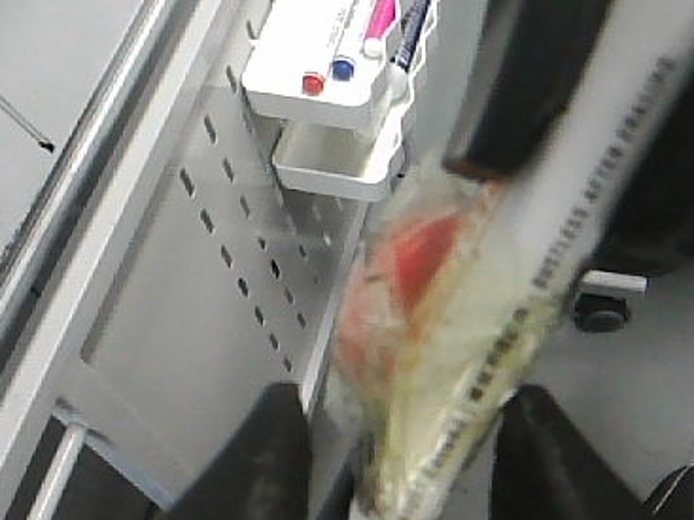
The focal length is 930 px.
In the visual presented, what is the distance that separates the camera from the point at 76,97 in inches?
16.36

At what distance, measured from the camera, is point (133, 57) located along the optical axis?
0.45 metres

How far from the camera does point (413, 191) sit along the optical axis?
0.12 m

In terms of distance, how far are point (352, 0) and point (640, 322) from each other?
748 mm

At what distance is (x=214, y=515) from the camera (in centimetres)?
8.4

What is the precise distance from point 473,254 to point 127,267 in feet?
1.32

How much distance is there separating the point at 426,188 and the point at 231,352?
1.765ft

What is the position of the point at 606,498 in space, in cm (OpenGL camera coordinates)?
(2.4, -2.2, -8.8)

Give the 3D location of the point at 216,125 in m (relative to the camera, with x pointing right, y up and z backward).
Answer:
(-0.080, 0.082, -0.572)

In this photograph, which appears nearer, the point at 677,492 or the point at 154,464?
the point at 154,464

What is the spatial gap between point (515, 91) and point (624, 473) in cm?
111.8

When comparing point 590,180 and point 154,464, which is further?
point 154,464

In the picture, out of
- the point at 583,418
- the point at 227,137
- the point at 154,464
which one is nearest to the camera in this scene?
the point at 154,464

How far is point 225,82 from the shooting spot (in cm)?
57.5

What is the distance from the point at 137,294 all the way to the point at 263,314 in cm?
19.6

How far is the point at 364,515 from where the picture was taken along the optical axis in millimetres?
133

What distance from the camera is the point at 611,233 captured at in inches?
4.12

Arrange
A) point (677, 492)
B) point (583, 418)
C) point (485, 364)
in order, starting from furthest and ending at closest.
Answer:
point (583, 418), point (677, 492), point (485, 364)

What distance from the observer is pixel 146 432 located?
524 millimetres

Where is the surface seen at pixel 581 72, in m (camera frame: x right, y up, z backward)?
(0.024, 0.019, -0.093)

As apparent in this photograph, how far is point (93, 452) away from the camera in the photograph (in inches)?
19.34

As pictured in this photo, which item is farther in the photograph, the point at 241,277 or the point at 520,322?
the point at 241,277

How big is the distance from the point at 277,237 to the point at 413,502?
1.892 feet
